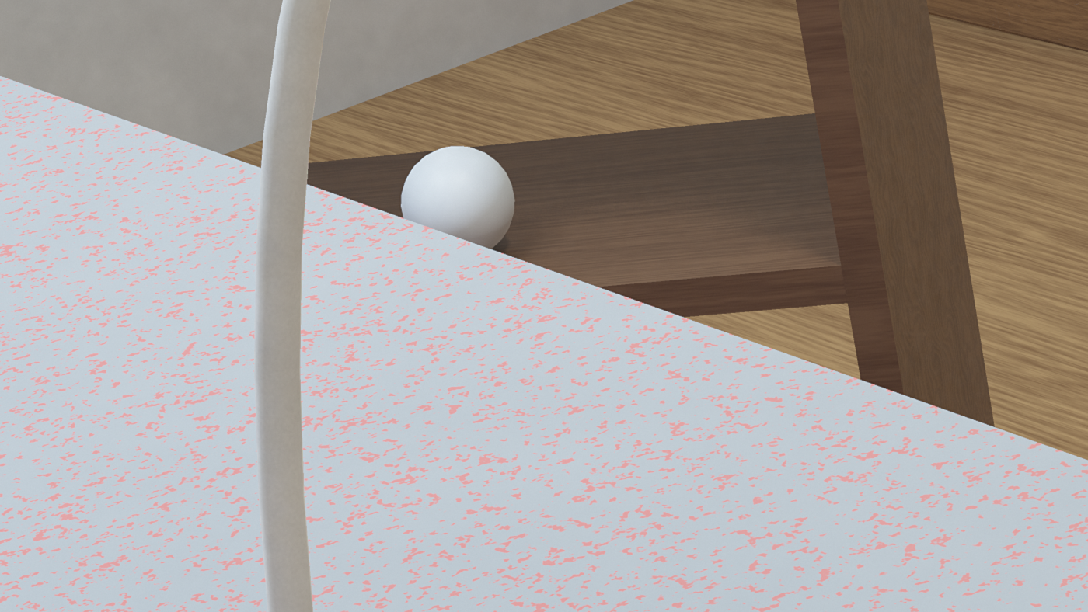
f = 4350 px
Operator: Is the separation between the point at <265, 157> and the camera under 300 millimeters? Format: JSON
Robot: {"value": false}
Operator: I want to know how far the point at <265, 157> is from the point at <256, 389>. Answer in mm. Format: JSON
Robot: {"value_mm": 42}
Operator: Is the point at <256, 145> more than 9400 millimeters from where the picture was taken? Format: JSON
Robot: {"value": false}
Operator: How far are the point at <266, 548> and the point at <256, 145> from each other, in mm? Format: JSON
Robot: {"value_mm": 3165}
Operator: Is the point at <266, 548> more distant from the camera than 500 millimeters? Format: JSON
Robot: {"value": true}
